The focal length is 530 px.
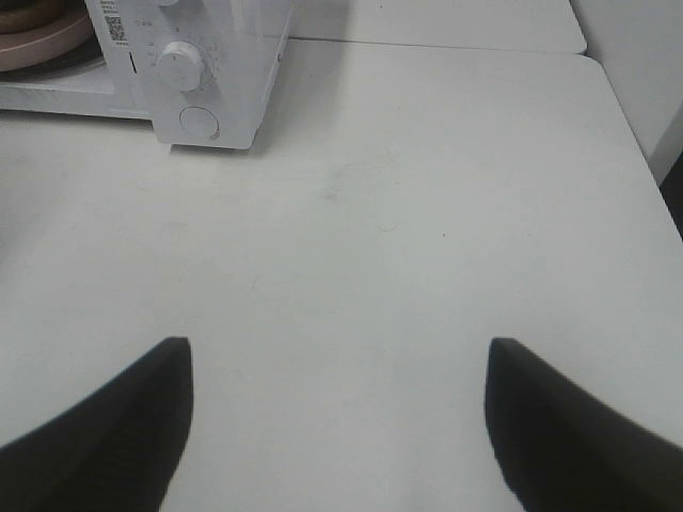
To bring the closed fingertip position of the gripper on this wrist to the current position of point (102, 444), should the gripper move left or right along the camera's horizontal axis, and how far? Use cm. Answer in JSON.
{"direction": "left", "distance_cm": 3.3}

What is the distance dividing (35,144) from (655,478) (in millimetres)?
607

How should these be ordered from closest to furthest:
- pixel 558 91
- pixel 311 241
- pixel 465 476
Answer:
pixel 465 476, pixel 311 241, pixel 558 91

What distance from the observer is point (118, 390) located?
9.0 centimetres

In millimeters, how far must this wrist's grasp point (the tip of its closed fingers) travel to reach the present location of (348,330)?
289

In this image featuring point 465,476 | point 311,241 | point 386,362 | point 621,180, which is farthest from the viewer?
point 621,180

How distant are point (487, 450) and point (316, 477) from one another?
11.1 centimetres

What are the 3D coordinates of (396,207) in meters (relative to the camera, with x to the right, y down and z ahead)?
(0.051, -0.026, 0.496)

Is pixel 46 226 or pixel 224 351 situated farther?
pixel 46 226

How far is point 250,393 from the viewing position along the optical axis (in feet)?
1.22

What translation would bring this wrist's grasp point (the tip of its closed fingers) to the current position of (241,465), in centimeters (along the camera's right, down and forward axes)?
(-6.3, 11.4, 21.9)

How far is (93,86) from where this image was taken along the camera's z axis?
0.54 metres

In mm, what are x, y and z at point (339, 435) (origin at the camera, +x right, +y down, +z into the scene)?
(-1, 132, 352)

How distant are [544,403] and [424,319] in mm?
324

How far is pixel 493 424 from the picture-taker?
0.12 meters

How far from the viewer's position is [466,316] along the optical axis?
1.369ft

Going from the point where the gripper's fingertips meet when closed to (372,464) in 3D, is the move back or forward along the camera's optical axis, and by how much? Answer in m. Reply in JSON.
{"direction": "forward", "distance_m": 0.220}

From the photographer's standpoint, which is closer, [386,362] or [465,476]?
[465,476]

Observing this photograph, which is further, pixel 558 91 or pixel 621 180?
pixel 558 91

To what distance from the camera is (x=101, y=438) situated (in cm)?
7.6

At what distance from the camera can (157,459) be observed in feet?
0.32

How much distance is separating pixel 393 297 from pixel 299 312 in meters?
0.08

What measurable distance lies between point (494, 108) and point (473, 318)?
292mm

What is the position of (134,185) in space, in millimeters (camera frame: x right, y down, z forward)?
(-197, -48, 511)

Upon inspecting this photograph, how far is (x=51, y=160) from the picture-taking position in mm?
532

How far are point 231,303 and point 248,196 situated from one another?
0.399 ft

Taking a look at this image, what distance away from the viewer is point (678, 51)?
20.06 inches
